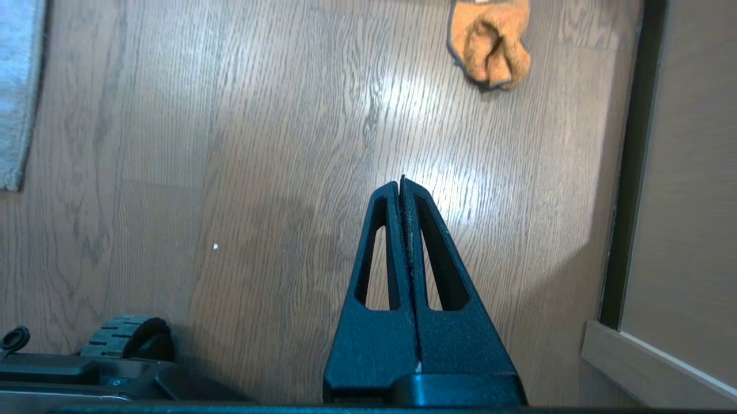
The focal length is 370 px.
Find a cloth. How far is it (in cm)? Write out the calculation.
Location: (489, 46)
Edges: (447, 44), (523, 44)
Size in pixels = 523 - 447 = 76 px
True size ≈ 11.1 cm
Distance from the camera = focal length × true size / size in pixels = 370 × 11.1 / 76 = 54.0 cm
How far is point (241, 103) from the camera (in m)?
0.57
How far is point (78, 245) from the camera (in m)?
0.57
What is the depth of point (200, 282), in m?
0.57
